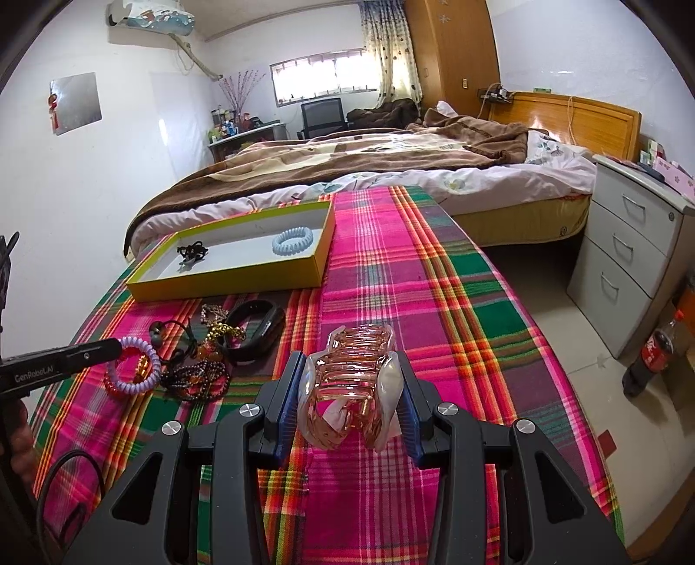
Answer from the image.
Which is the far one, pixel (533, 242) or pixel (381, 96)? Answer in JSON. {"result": "pixel (381, 96)"}
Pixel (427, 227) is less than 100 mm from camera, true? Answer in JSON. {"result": false}
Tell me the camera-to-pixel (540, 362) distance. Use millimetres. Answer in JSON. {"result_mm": 148}
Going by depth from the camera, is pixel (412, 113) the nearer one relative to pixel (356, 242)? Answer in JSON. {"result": false}
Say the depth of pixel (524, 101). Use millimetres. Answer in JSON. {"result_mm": 1150}
